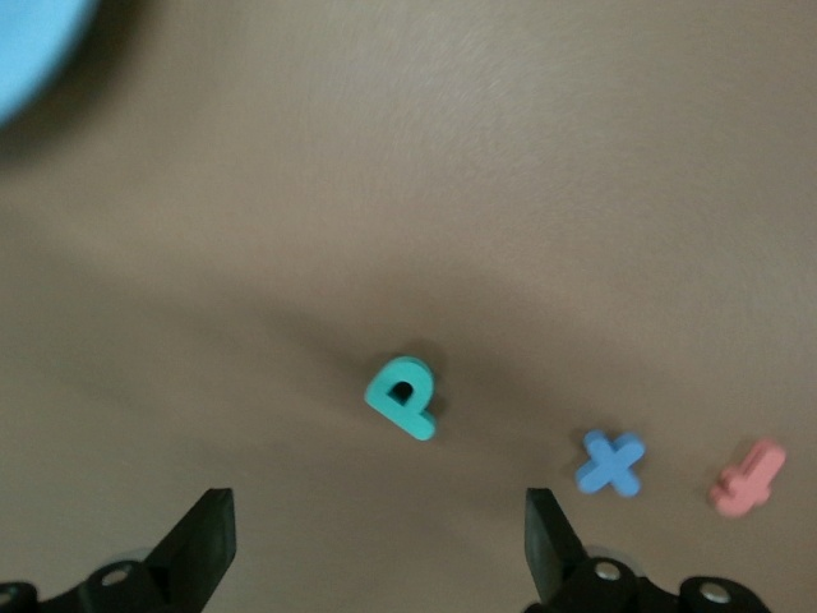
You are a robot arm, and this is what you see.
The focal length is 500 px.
Query: Horizontally speaking, is the blue plate near (41, 31) right of the tool tip? Return JSON.
Result: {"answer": false}
